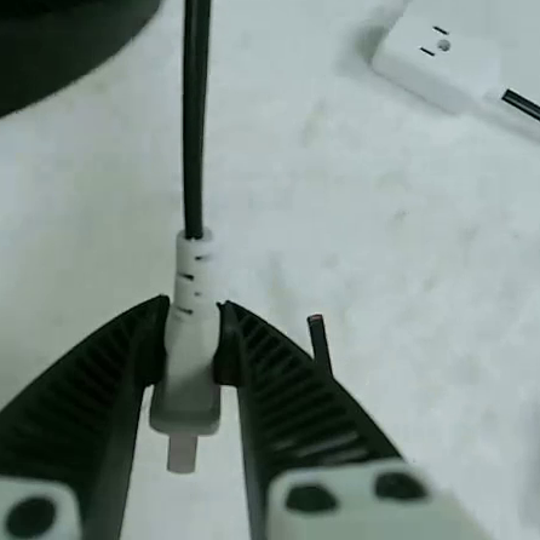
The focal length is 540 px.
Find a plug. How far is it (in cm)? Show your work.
Location: (444, 64)
Edge pixels: (422, 96), (458, 30)
Span in the image = sqrt((458 - 422)**2 + (96 - 30)**2) = 75 px
Physical span ~ 3.4 cm
Distance from the camera = focal length * physical span / span in the image = 540 * 3.4 / 75 = 24.5 cm
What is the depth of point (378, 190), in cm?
24.8
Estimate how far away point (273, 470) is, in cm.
8.4
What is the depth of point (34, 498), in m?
0.073
